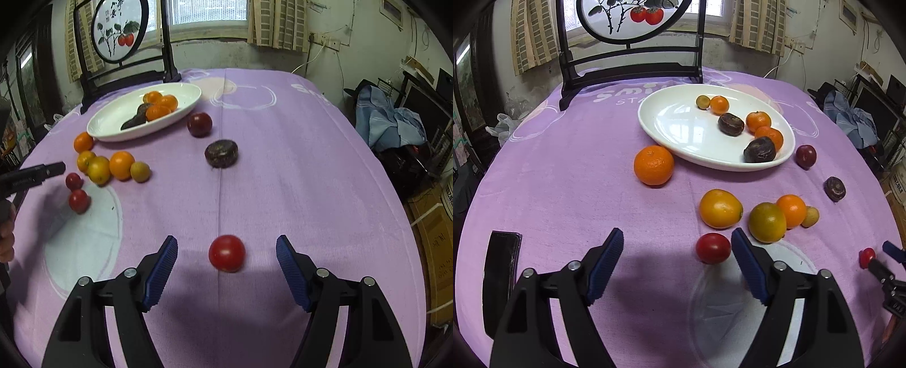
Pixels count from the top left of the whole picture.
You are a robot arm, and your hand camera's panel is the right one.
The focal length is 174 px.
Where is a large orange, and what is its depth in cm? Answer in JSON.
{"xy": [653, 165], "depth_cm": 17.8}
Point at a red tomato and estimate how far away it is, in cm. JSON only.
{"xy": [712, 248], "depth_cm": 13.5}
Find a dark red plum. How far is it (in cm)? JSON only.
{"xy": [806, 156], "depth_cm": 21.5}
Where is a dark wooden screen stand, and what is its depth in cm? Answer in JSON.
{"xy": [631, 71], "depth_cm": 36.0}
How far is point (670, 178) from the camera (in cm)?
20.6
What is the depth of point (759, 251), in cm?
8.4
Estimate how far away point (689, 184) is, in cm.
20.1
